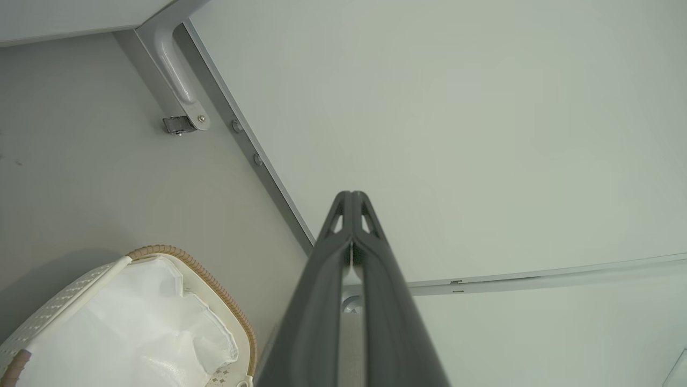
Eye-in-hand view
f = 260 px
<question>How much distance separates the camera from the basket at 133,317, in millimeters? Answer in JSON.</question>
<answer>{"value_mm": 363}</answer>
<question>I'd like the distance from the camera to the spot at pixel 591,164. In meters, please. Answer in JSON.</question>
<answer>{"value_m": 0.541}</answer>
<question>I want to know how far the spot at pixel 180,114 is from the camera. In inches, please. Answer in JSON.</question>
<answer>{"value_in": 22.2}</answer>
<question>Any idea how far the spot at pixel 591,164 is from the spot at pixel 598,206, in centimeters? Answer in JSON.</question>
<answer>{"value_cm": 13.0}</answer>
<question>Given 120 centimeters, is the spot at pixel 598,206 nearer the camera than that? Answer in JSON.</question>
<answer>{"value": true}</answer>
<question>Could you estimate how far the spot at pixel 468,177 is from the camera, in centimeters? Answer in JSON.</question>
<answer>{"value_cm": 62.5}</answer>
